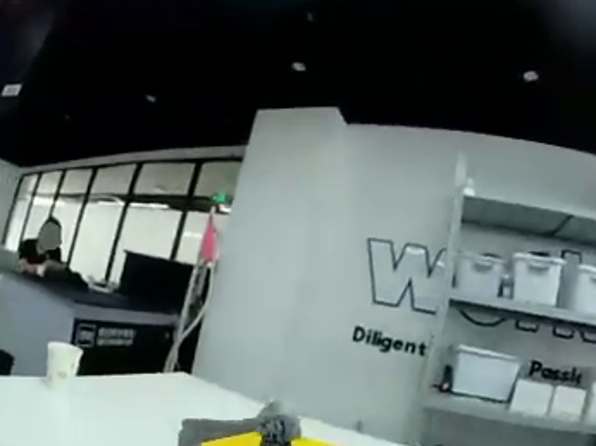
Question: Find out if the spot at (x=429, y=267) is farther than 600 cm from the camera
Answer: Nope

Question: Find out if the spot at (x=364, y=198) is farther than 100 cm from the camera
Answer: Yep

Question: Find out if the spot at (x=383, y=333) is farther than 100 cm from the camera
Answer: Yep

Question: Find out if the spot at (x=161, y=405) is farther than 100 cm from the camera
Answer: Nope

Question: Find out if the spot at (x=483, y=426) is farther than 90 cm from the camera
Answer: Yep

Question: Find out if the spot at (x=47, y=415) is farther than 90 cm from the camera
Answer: Nope

